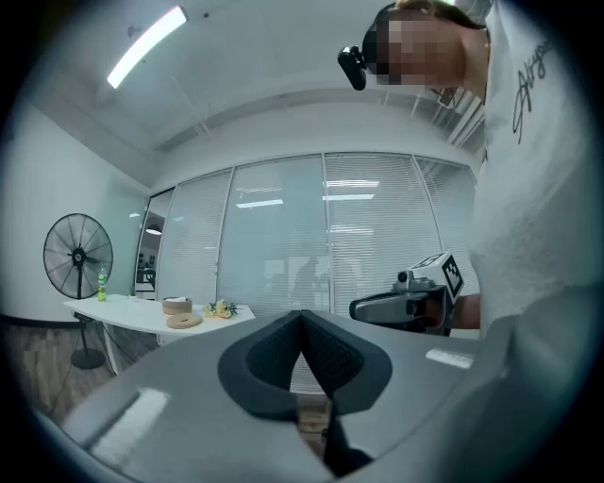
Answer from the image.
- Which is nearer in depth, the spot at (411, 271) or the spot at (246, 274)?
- The spot at (411, 271) is nearer.
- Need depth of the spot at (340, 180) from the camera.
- 1.35 m, roughly.
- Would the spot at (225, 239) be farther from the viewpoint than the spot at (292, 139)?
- nope
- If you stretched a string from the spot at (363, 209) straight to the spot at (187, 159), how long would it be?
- Looks like 2.83 m.
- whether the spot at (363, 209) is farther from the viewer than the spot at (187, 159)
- nope
